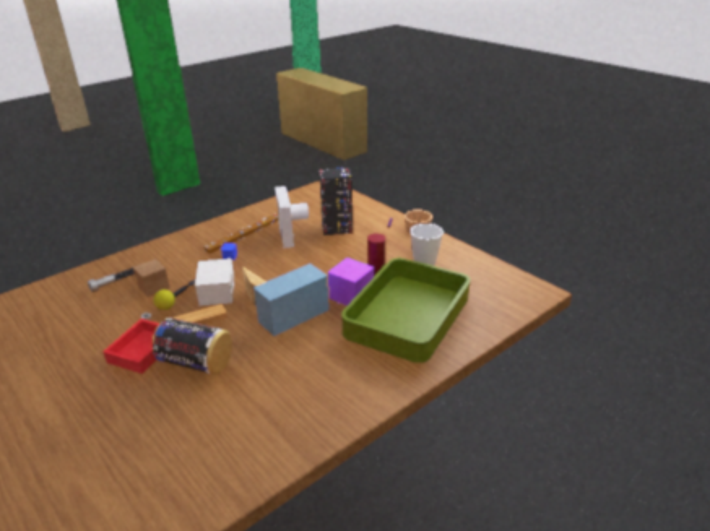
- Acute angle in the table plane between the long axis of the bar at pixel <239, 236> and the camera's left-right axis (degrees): 48
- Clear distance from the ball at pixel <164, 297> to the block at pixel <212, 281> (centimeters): 4.3
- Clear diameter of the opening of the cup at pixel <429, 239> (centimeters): 6.1
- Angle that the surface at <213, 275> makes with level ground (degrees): 1
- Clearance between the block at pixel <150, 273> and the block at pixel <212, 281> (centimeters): 6.3
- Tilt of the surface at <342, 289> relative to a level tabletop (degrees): 90
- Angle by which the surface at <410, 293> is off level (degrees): 0
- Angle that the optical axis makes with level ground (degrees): 32
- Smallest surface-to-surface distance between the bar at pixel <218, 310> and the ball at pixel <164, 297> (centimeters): 3.5
